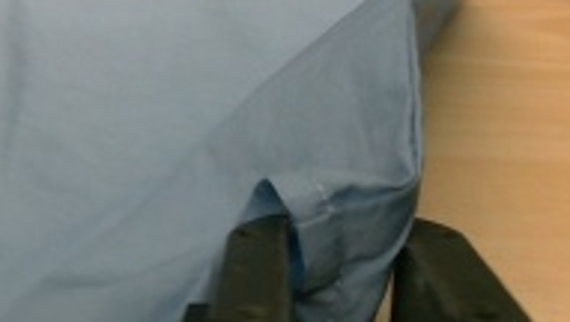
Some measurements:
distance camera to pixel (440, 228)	10 centimeters
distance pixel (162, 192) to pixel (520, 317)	11 centimeters
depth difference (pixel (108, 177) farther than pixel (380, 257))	7 centimeters
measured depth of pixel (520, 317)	7 centimeters
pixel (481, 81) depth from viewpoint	20 centimeters
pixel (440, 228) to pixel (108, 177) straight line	10 centimeters
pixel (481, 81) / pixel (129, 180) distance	11 centimeters
